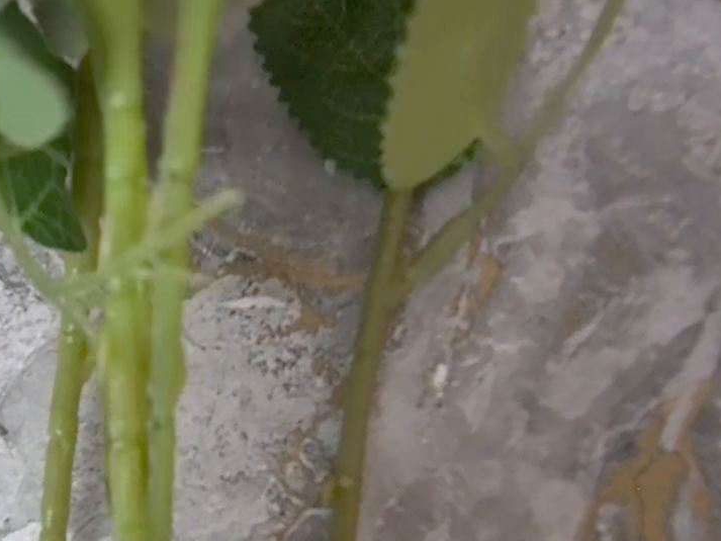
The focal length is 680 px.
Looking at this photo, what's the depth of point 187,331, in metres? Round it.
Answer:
0.12 m or so.
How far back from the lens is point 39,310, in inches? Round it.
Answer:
About 5 in.
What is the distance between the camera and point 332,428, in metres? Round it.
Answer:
0.11 m from the camera.
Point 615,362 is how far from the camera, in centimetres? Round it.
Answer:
11 cm, roughly.
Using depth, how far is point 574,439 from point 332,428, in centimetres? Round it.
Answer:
roughly 4 cm
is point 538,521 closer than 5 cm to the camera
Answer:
no
